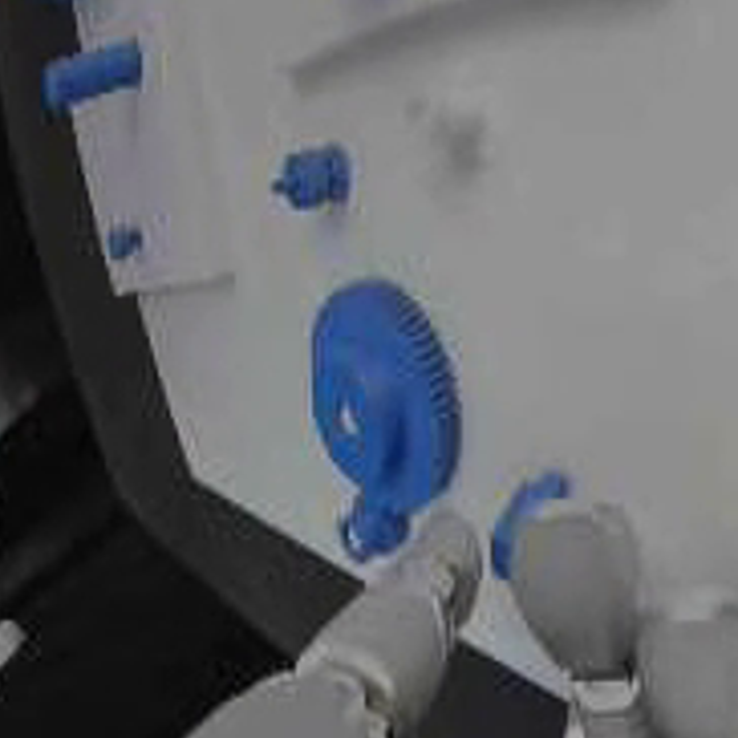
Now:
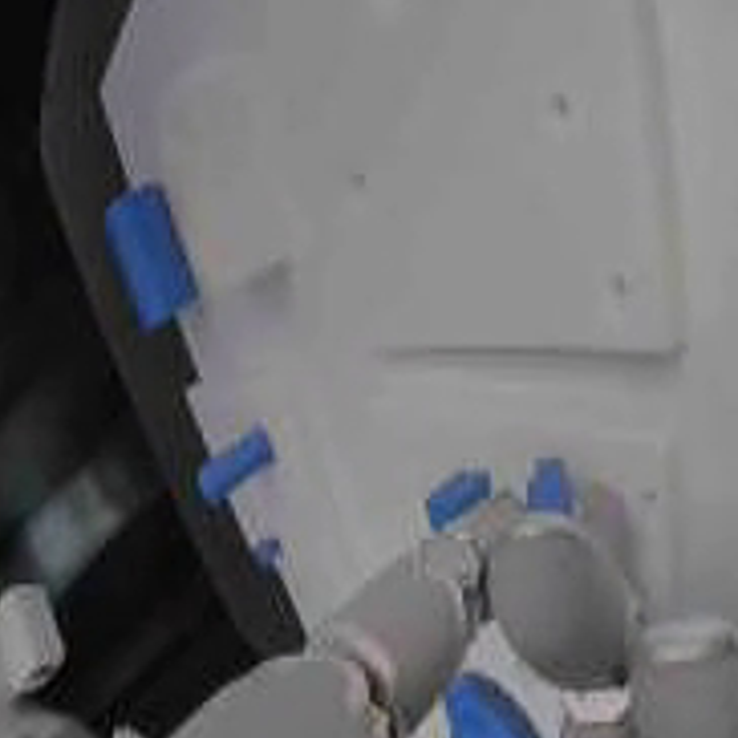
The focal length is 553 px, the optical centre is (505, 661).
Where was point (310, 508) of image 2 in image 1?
[177, 131]
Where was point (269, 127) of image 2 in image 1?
out of view
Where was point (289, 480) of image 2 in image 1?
[160, 103]
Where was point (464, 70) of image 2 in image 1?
out of view
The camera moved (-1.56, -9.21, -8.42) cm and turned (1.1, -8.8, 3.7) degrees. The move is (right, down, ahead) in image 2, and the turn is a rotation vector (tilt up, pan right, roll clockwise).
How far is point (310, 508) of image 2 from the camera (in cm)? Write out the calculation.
Match in image 1: (177, 131)
Lens distortion: too large to triangulate
Depth by eye ≈ 25.7 cm
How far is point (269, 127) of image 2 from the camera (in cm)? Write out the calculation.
Match in image 1: out of view, so can't triangulate
Depth by eye ≈ 14.2 cm
